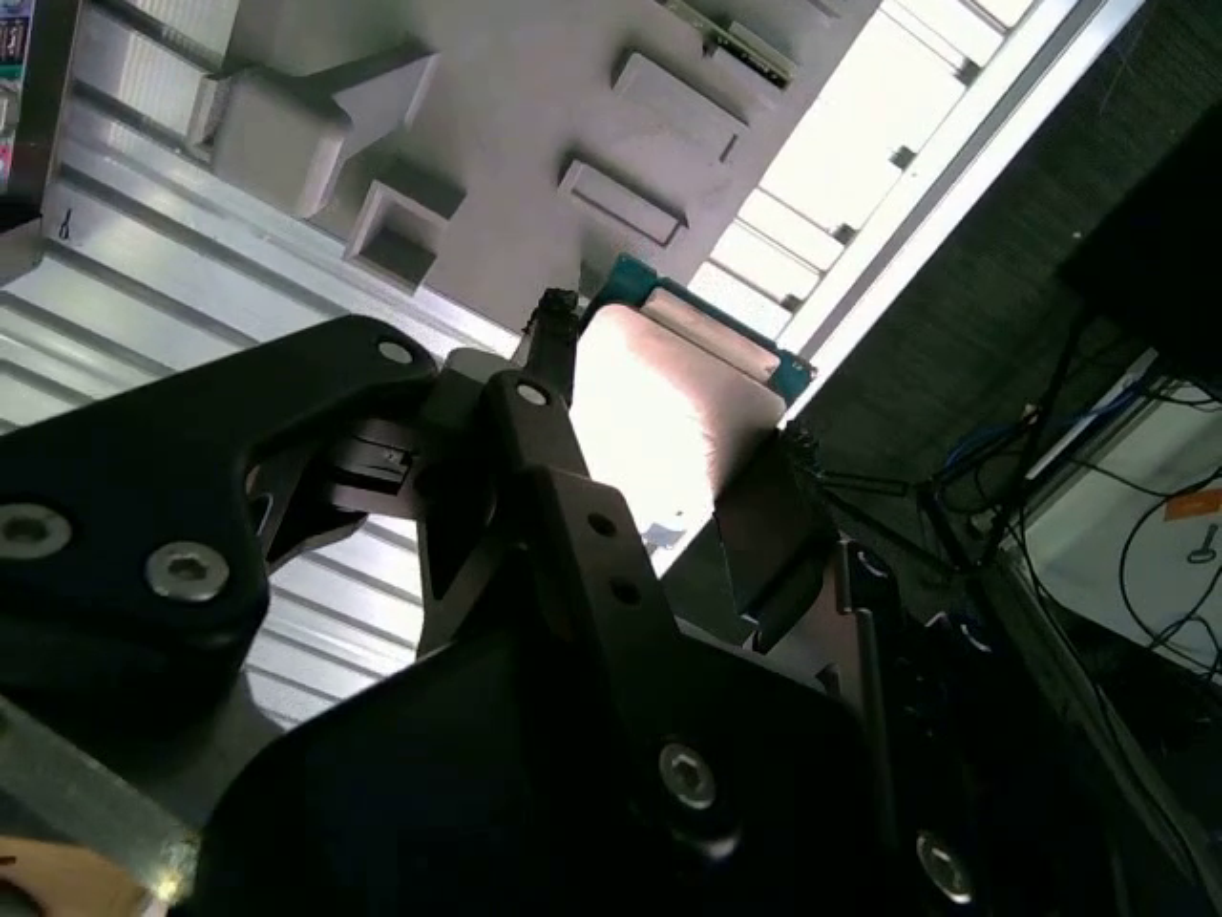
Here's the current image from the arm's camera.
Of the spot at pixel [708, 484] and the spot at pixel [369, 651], the spot at pixel [369, 651] is lower.
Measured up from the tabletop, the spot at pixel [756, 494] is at 22.5 cm.
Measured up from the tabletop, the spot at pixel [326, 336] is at 25.3 cm.
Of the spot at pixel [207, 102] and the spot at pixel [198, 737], the spot at pixel [207, 102] is lower.
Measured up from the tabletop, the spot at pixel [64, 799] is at 31.2 cm.
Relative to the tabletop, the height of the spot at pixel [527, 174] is 0.0 cm.
